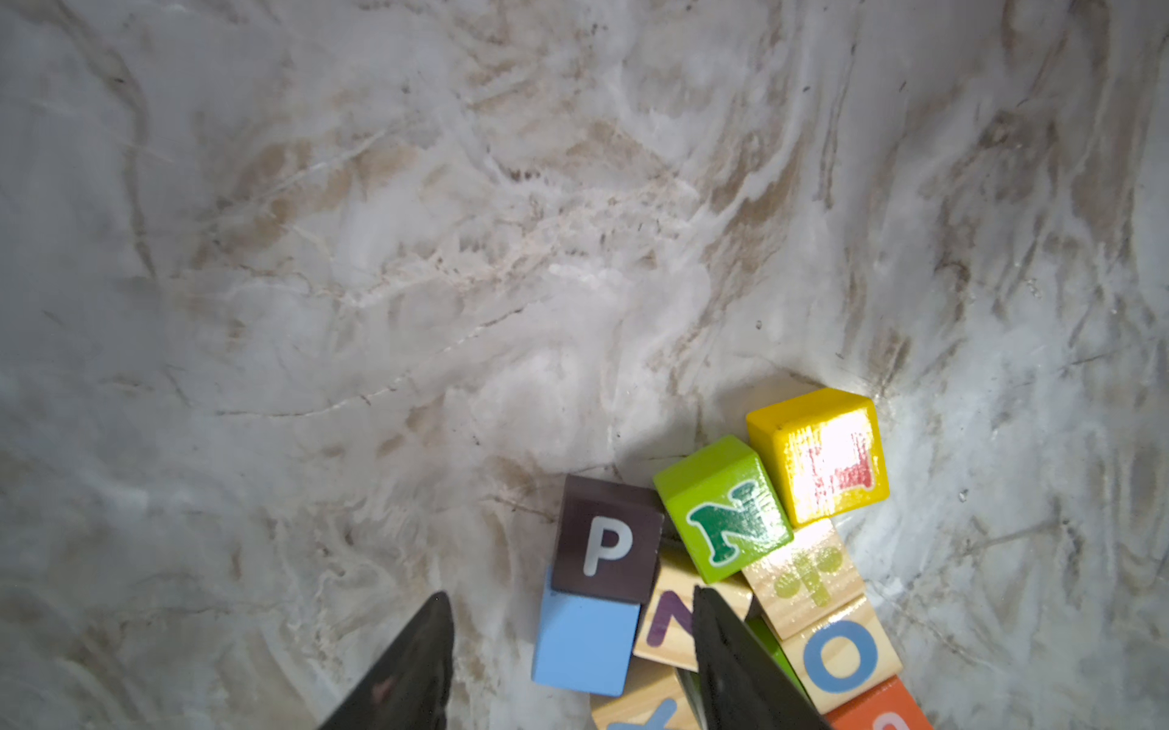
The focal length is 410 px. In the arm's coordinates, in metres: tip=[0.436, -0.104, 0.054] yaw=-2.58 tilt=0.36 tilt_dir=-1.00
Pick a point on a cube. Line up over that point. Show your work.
Cube: at (610, 515)
Where the gripper would land: (578, 551)
Offset right in the picture ≈ 0.010 m
Offset up in the picture ≈ 0.010 m
Picture right, in the arm's axes = (cos(yaw), sin(yaw)) = (cos(-2.58), sin(-2.58)) = (-0.846, -0.533)
Picture up, in the arm's axes = (-sin(yaw), cos(yaw)) = (0.533, -0.846)
Move = offset right × picture right + offset up × picture up = 0.010 × (-0.846, -0.533) + 0.010 × (0.533, -0.846) = (-0.003, -0.014) m
New position = tip + move = (0.436, -0.104) + (-0.003, -0.014) = (0.433, -0.118) m
Length of the move = √((-0.003)² + (-0.014)²) = 0.014 m
Lined up before the move (within 0.02 m)? 0.014 < 0.02, so yes
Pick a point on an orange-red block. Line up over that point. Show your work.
Orange-red block: at (886, 708)
Where the gripper would land: (578, 551)
Offset right in the picture ≈ 0.098 m
Offset up in the picture ≈ -0.052 m
Picture right, in the arm's axes = (cos(yaw), sin(yaw)) = (cos(-2.58), sin(-2.58)) = (-0.846, -0.533)
Picture up, in the arm's axes = (-sin(yaw), cos(yaw)) = (0.533, -0.846)
Move = offset right × picture right + offset up × picture up = 0.098 × (-0.846, -0.533) + (-0.052) × (0.533, -0.846) = (-0.111, -0.008) m
New position = tip + move = (0.436, -0.104) + (-0.111, -0.008) = (0.325, -0.112) m
Length of the move = √((-0.111)² + (-0.008)²) = 0.111 m
Lined up before the move (within 0.02 m)? 0.111 ≥ 0.02, so no
